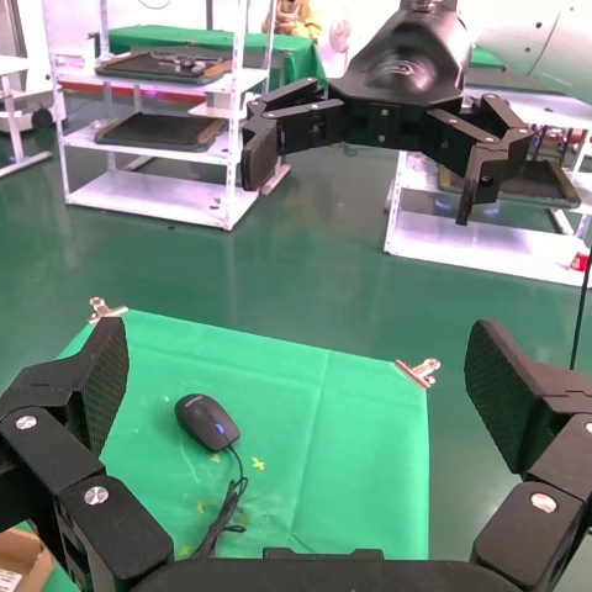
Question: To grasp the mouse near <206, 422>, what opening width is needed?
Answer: 5.5 cm

